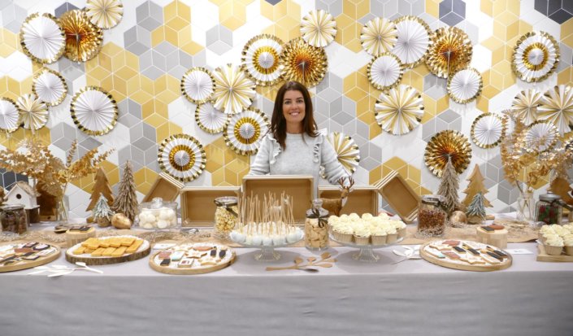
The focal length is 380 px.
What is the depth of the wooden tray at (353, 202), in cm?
212.5
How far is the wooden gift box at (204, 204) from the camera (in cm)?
212.7
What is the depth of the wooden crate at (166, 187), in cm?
225.8
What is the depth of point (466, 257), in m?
1.581
